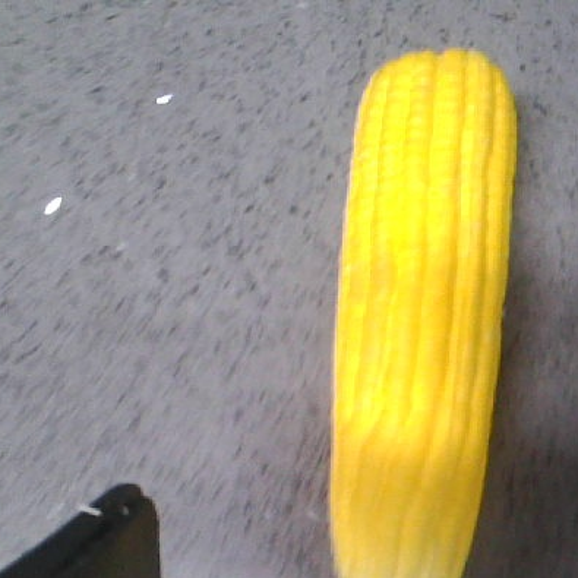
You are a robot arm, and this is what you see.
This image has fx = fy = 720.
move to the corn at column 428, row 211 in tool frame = Right: 1.3cm; up: 3.1cm; forward: 10.8cm.
